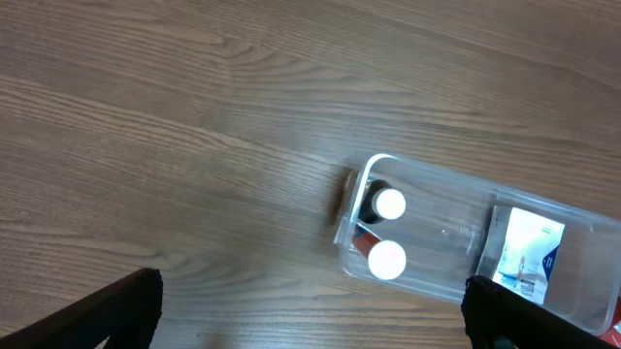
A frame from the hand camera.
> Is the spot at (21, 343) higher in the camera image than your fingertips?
No.
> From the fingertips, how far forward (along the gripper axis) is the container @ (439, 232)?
11.2 inches forward.
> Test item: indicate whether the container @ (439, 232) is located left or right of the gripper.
Right, no doubt.
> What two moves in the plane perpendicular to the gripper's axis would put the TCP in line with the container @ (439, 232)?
Go 6.9 inches right and 7.4 inches down.
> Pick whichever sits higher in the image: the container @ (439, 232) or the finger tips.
The container @ (439, 232) is higher in the image.
